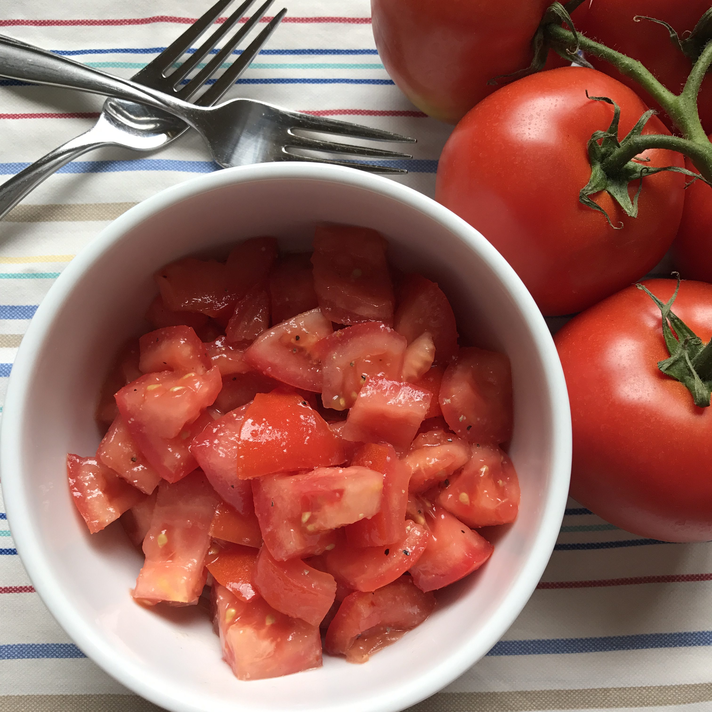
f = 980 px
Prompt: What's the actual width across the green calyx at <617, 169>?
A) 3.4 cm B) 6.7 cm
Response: A

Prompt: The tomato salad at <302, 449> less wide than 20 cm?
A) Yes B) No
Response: A

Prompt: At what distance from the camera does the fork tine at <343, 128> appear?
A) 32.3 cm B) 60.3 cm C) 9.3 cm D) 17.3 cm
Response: A

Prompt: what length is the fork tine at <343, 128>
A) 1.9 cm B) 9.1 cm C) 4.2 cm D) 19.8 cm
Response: C

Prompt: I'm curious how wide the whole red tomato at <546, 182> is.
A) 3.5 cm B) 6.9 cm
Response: B

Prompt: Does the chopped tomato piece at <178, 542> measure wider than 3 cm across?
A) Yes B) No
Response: B

